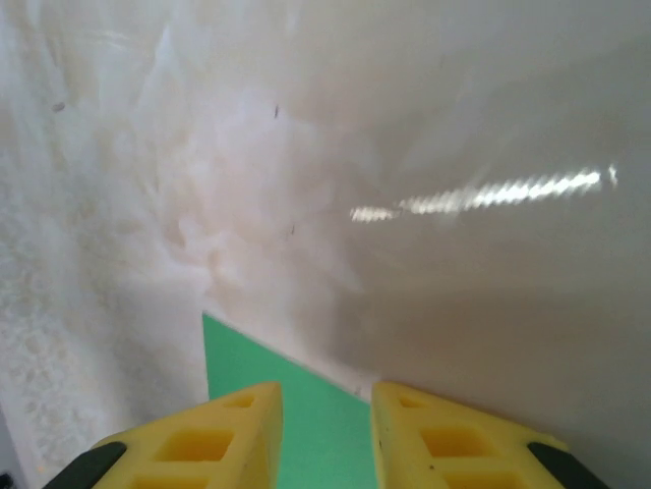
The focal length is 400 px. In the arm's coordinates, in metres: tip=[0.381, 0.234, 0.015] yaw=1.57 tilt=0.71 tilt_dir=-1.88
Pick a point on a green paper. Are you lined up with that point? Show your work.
Green paper: at (327, 435)
Going straight down, the gripper lands at: (347, 385)
Gap right in the picture ≈ -0.007 m
Gap up in the picture ≈ -0.018 m
Picture right, in the arm's axes = (cos(yaw), sin(yaw)) = (cos(1.57), sin(1.57)) = (0.001, 1.000)
Picture up, in the arm's axes = (-sin(yaw), cos(yaw)) = (-1.000, 0.001)
Move = gap right × picture right + gap up × picture up = -0.007 × (0.001, 1.000) + (-0.018) × (-1.000, 0.001) = (0.018, -0.007) m
Target = tip + move = (0.381, 0.234) + (0.018, -0.007) = (0.399, 0.227) m
Distance to move = √(0.018² + (-0.007)²) = 0.019 m
Lined up (within 0.02 m)? 0.019 < 0.02, so yes
